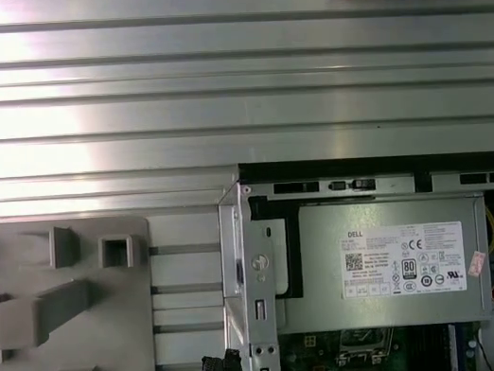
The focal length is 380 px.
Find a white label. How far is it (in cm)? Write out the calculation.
Position in the image: (391, 260)
Endpoints: (342, 264), (463, 256)
Span in pixels = √((463 - 342)² + (264 - 256)²) = 121 px
Physical span ≈ 7.6 cm
Depth = focal length · physical span / span in pixels = 380 · 7.6 / 121 = 23.9 cm
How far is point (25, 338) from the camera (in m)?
0.232
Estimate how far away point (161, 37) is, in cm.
39.0
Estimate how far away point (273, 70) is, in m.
0.391
